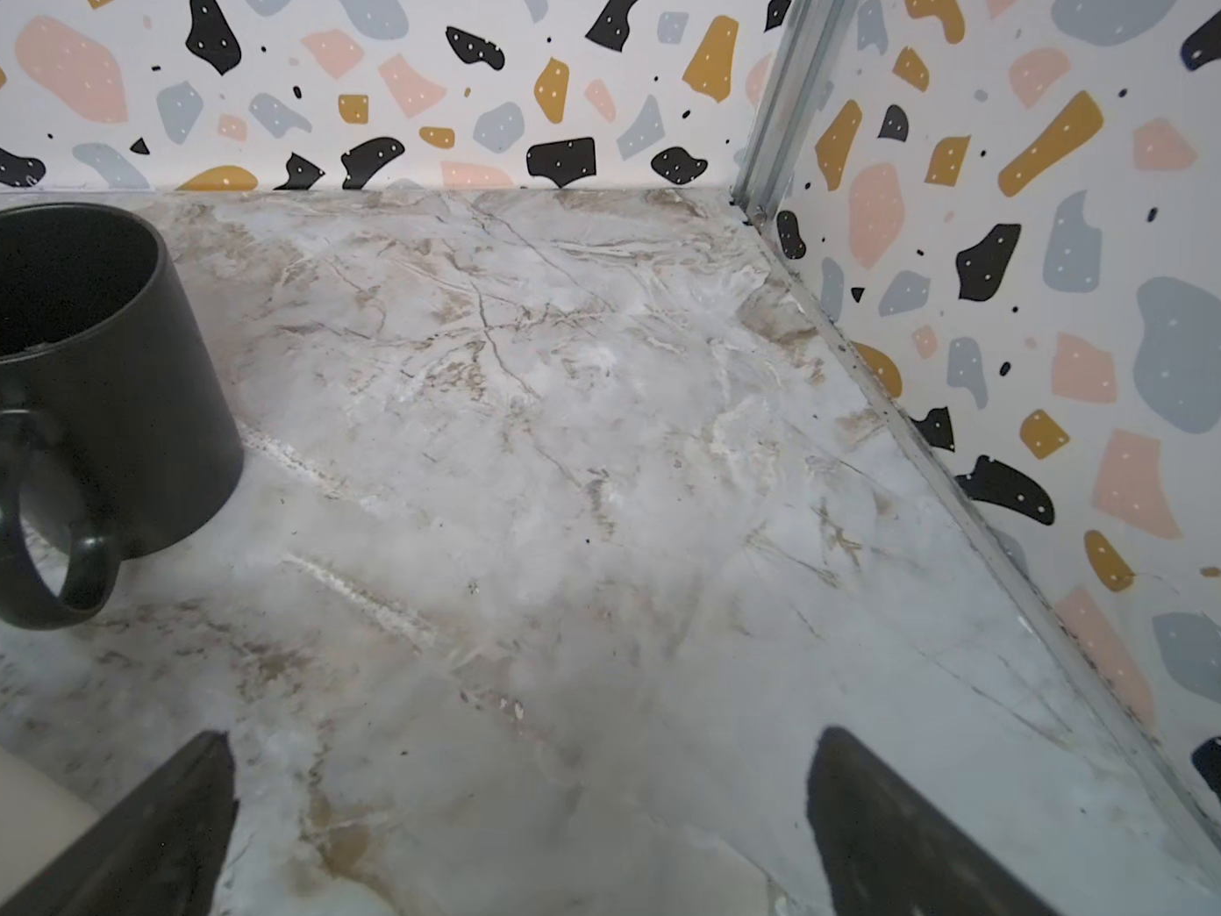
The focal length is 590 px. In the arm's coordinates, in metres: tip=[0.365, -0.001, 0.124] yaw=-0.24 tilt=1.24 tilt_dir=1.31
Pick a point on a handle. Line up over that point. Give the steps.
Handle: pixel (12, 440)
Where the gripper would land: (493, 886)
Offset right in the image: about -0.140 m
Offset up in the image: about 0.084 m
Image right, in the arm's axes = (cos(yaw), sin(yaw)) = (cos(-0.24), sin(-0.24)) = (0.971, -0.238)
Image up, in the arm's axes = (-sin(yaw), cos(yaw)) = (0.238, 0.971)
Move = offset right * image right + offset up * image up = -0.140 * (0.971, -0.238) + 0.084 * (0.238, 0.971) = (-0.116, 0.115) m
Goal = tip + move = (0.365, -0.001) + (-0.116, 0.115) = (0.249, 0.114) m
Distance to move = sqrt((-0.116)^2 + 0.115^2) = 0.163 m
Lined up before moving (within 0.02 m)? 0.163 >= 0.02, so no
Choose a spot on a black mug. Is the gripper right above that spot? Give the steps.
Black mug: pixel (30, 320)
Where the gripper would land: (493, 886)
Offset right in the image: about -0.179 m
Offset up in the image: about 0.150 m
Image right, in the arm's axes = (cos(yaw), sin(yaw)) = (cos(-0.24), sin(-0.24)) = (0.971, -0.238)
Image up, in the arm's axes = (-sin(yaw), cos(yaw)) = (0.238, 0.971)
Move = offset right * image right + offset up * image up = -0.179 * (0.971, -0.238) + 0.150 * (0.238, 0.971) = (-0.138, 0.188) m
Goal = tip + move = (0.365, -0.001) + (-0.138, 0.188) = (0.227, 0.187) m
Distance to move = sqrt((-0.138)^2 + 0.188^2) = 0.233 m
Lined up (within 0.02 m)? 0.233 >= 0.02, so no
